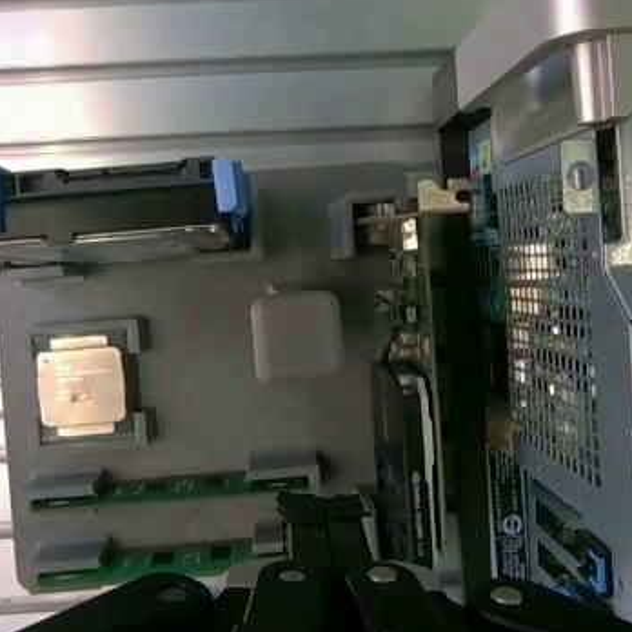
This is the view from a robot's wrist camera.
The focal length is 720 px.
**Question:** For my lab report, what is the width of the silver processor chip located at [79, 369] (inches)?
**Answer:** 1.7 in

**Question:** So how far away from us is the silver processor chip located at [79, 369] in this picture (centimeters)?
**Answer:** 35.5 cm

